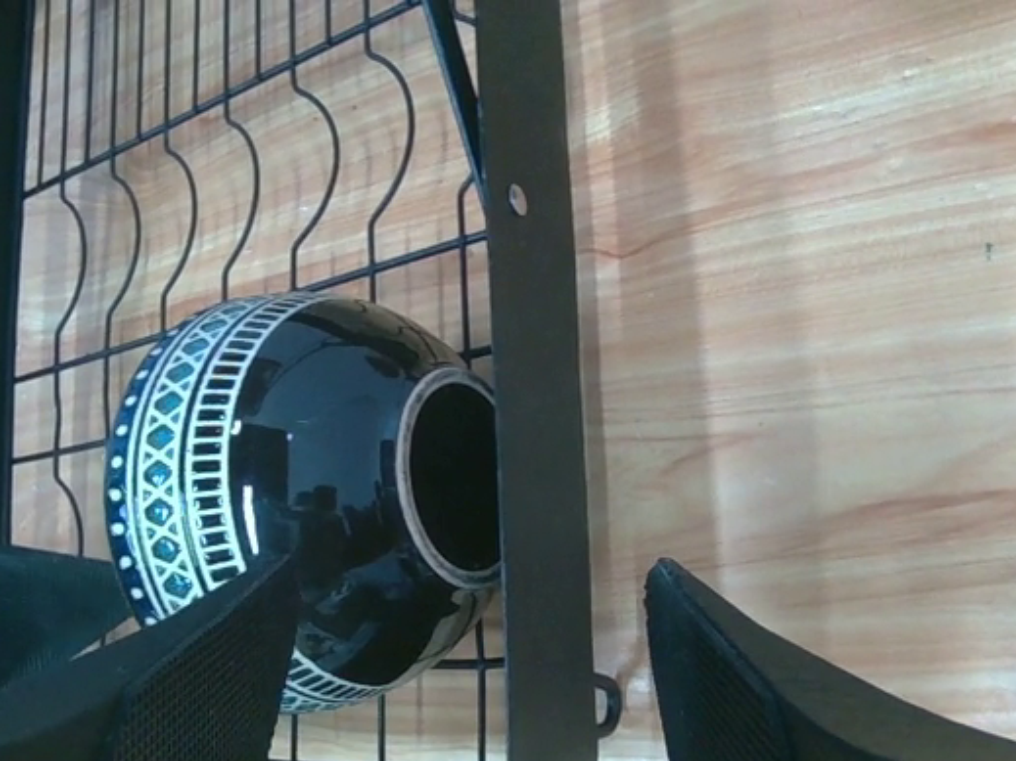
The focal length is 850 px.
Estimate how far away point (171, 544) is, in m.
0.176
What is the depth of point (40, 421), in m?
0.410
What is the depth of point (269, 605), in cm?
13.0
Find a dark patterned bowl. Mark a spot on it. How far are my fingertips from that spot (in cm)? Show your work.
Where the fingertips would meet: at (469, 575), depth ≈ 14.9 cm
Dark patterned bowl: at (300, 441), depth ≈ 17.7 cm
Forward = object depth − fingertip depth = 17.7 − 14.9 = 2.8 cm
Right of the fingertips ≈ -3.7 cm
Down from the fingertips ≈ -2.5 cm
Distance = √(forward² + right² + down²) = √(2.8² + (-3.7)² + (-2.5)²) = 5.3 cm
